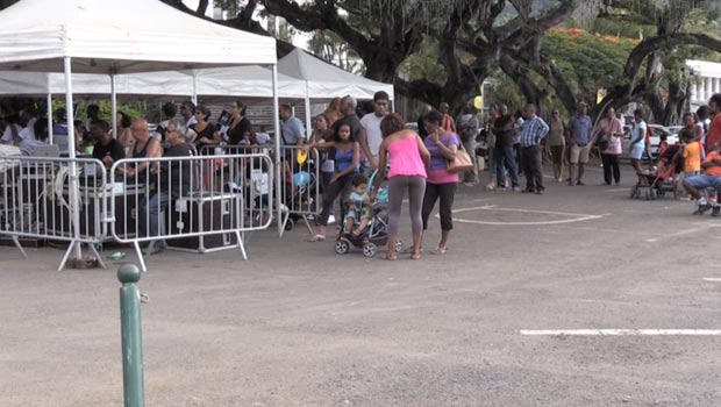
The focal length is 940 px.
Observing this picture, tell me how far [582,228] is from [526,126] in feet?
19.4

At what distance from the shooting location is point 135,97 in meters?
20.2

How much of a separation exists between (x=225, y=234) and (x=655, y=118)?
2993 centimetres

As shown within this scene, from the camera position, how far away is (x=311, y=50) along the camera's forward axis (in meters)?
48.7

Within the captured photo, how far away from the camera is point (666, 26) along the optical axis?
2786cm

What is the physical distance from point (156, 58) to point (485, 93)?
40.7 metres

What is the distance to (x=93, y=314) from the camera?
791 centimetres

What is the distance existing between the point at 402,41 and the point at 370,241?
13.7 metres

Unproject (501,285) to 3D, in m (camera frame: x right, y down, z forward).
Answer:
(1.39, 0.80, 9.24)

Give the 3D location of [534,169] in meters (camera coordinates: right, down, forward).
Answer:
(3.48, -0.69, 18.86)

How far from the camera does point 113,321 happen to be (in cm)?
766

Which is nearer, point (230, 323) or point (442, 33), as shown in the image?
point (230, 323)

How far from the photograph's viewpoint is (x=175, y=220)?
35.9ft

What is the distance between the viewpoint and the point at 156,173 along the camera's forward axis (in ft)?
35.1

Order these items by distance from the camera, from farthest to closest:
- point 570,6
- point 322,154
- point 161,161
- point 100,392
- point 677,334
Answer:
point 570,6, point 322,154, point 161,161, point 677,334, point 100,392

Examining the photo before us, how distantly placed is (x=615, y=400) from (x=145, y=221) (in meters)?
6.45

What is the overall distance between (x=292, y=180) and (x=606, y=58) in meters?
31.0

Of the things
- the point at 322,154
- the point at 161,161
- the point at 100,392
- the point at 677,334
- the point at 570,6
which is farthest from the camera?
the point at 570,6

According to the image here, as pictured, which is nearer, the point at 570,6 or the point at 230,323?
the point at 230,323

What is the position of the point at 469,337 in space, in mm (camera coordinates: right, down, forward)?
(823, 1017, 7133)

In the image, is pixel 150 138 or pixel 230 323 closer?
pixel 230 323

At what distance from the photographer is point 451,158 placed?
1113 centimetres

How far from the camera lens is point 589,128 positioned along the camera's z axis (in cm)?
2144
